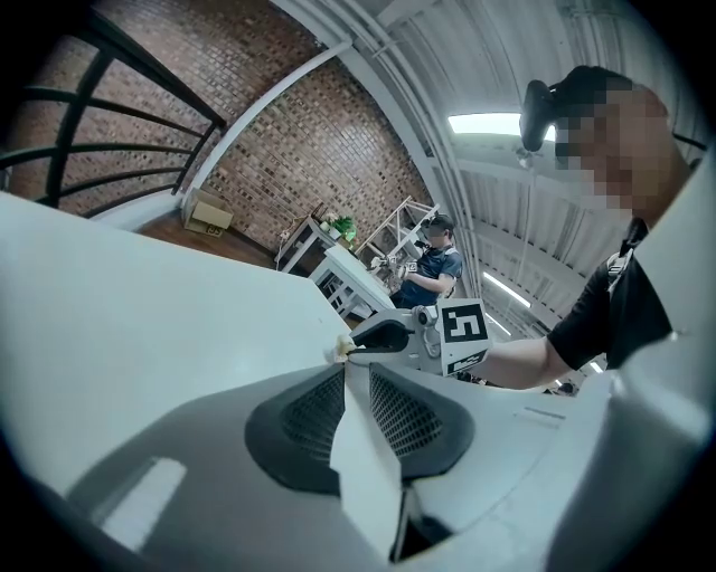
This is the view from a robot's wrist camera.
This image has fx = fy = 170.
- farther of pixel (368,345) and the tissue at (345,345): pixel (368,345)
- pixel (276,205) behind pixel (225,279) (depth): 151 cm
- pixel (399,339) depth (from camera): 25 cm
